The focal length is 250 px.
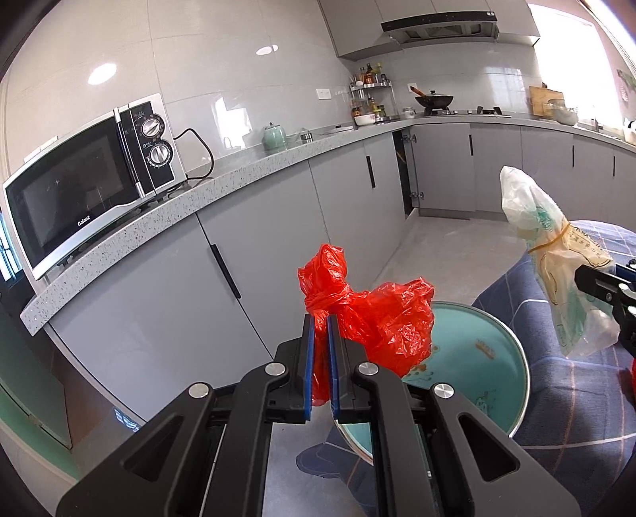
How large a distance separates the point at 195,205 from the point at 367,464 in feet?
1.86

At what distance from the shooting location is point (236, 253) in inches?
21.70

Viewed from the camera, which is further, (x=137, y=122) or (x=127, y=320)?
(x=137, y=122)

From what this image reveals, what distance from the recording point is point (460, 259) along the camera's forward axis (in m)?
1.28

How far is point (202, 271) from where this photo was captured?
486mm

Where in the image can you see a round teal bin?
(481, 350)

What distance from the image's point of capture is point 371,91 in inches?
74.73

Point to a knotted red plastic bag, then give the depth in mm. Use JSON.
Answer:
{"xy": [374, 314], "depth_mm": 117}

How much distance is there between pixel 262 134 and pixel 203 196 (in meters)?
0.97

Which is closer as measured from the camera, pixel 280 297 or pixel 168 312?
pixel 168 312

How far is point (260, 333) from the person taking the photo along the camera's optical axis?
2.116ft

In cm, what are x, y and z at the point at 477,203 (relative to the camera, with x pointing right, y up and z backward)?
(117.5, 42.6, -150.4)

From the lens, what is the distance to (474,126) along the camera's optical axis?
3.962 feet

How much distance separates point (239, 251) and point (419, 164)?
61.71 inches

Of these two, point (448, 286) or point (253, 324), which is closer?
point (253, 324)

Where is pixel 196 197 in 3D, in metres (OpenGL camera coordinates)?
(-0.238, 0.127, -0.430)

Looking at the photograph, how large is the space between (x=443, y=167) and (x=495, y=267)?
0.82 metres

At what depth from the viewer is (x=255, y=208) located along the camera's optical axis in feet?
1.90

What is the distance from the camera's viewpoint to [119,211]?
15.99 inches
